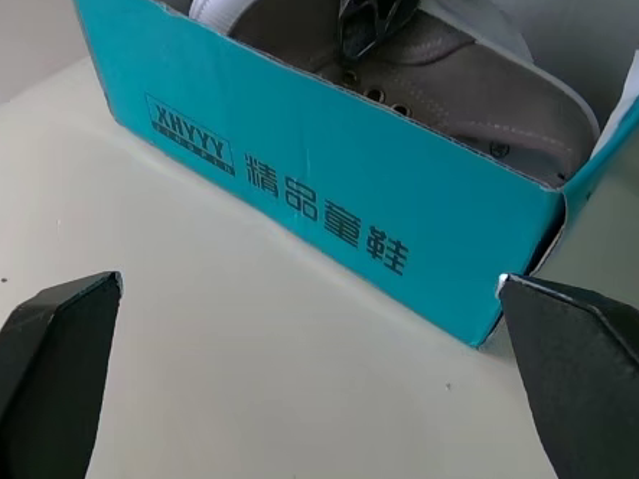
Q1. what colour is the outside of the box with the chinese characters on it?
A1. it's teal blue.

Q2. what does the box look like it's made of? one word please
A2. cardboard

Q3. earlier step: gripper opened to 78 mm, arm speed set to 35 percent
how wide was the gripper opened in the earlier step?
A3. it was opened to 78 mm.

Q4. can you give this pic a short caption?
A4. footwear in an open box

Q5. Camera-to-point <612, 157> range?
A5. Approx. 15.9 centimeters.

